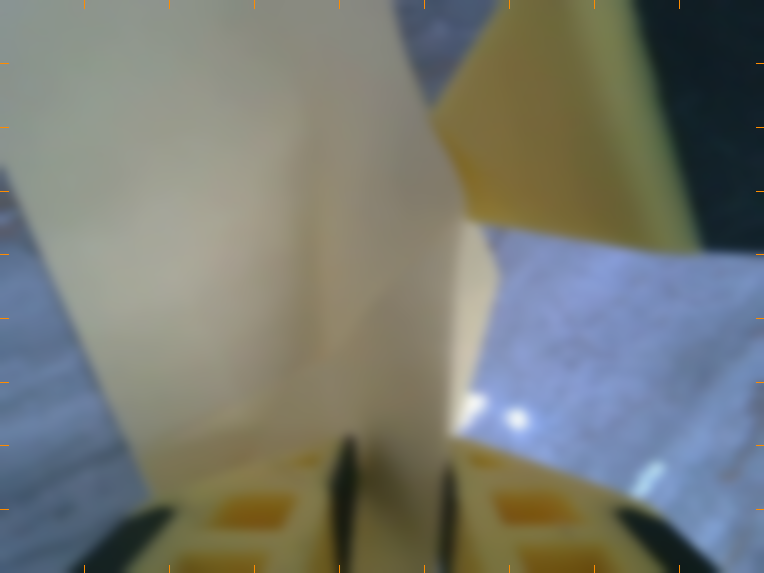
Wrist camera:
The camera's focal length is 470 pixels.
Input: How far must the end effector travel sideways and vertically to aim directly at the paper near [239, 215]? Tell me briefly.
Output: It needs 3 centimetres to the left and 4 centimetres up.
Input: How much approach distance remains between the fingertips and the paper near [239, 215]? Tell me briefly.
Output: About 3 centimetres, forward only.
